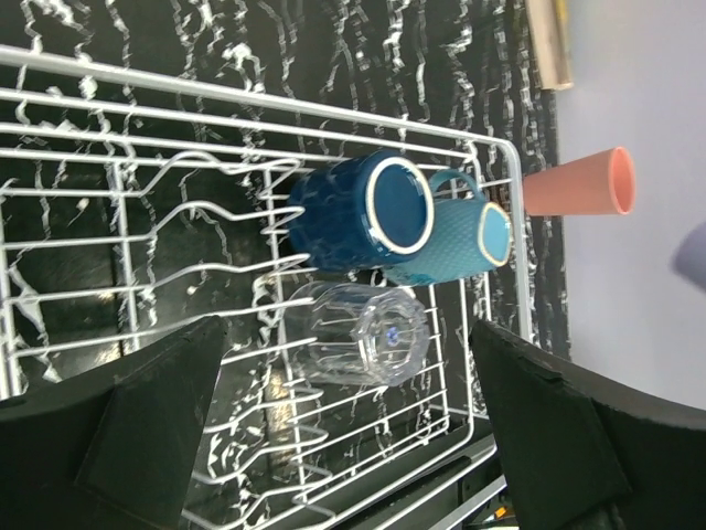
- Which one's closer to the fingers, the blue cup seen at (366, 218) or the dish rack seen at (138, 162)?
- The blue cup.
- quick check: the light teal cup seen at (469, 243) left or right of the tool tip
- Right.
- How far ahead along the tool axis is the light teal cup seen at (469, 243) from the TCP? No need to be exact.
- 6 in.
